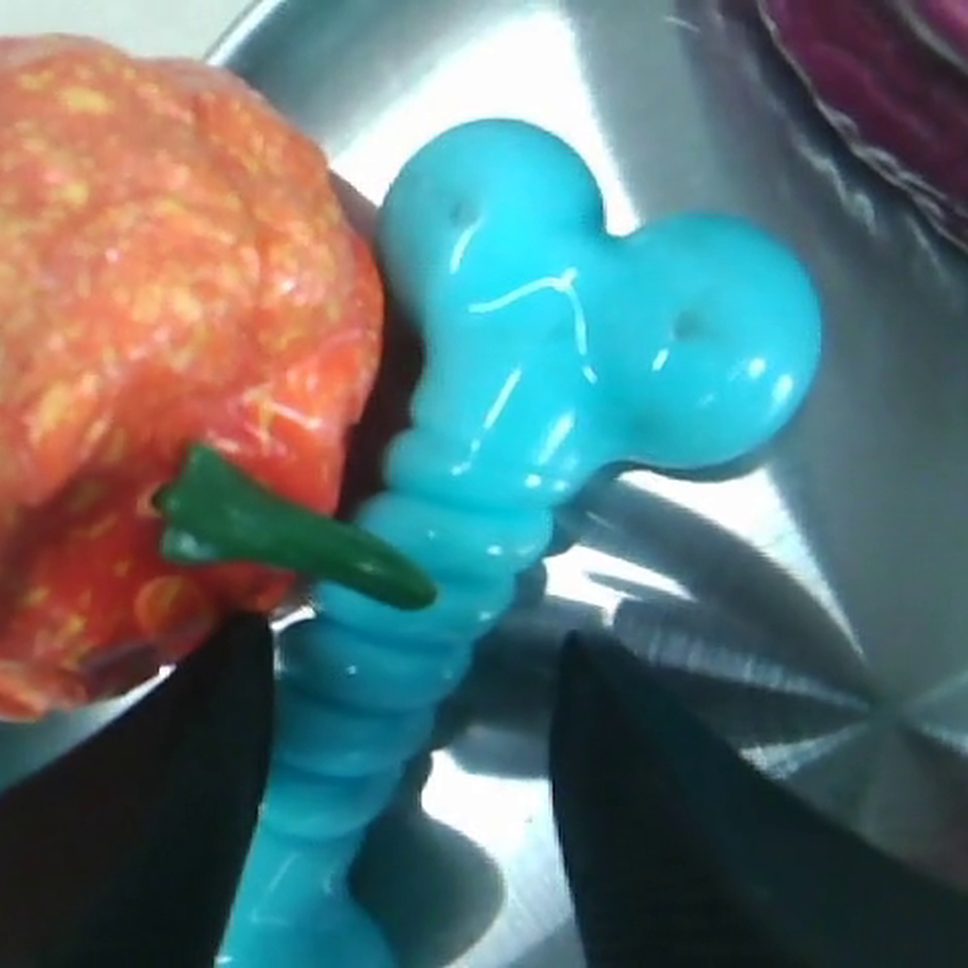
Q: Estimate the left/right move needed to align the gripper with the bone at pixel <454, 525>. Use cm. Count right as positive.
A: 0.5
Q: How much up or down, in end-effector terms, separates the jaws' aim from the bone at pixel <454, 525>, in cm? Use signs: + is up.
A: 2.6
